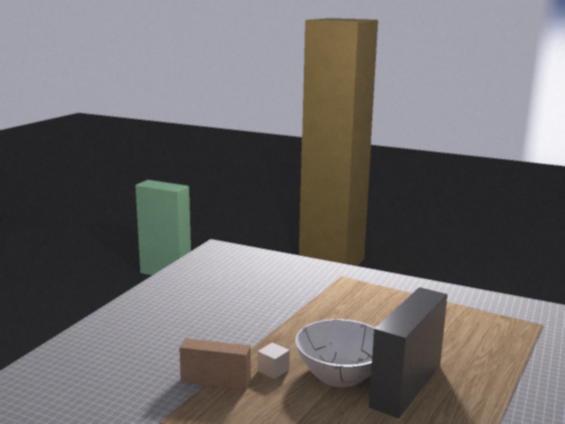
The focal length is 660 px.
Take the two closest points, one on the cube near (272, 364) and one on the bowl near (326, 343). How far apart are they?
1.6 centimetres.
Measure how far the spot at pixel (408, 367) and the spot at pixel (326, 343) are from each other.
19.6 centimetres.
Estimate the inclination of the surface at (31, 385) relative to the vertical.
90 deg.
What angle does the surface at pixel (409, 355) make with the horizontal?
90 deg.
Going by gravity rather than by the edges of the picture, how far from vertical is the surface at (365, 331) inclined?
17 deg.
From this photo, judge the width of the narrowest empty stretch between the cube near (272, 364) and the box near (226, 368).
2.6 centimetres.
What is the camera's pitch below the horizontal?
18 deg.
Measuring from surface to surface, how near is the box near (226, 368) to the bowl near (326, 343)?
7.3 centimetres.
